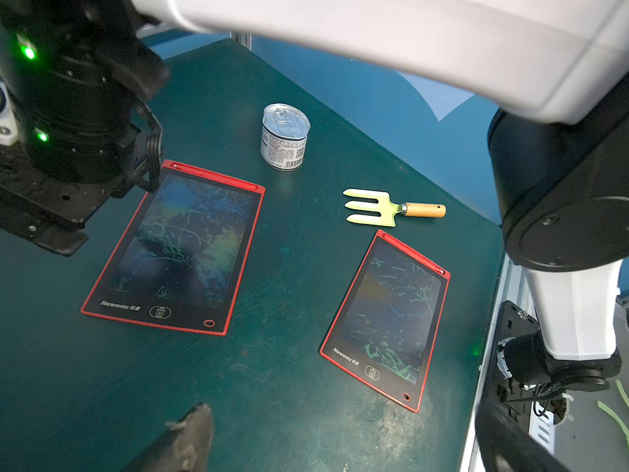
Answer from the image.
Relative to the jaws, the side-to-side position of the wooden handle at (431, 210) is 16.0 cm right.
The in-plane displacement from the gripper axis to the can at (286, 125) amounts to 8.6 cm left and 7.4 cm up.
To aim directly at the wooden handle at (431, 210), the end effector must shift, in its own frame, down.
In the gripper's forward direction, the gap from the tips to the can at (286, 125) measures 38.2 cm.
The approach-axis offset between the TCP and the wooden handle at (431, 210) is 40.2 cm.
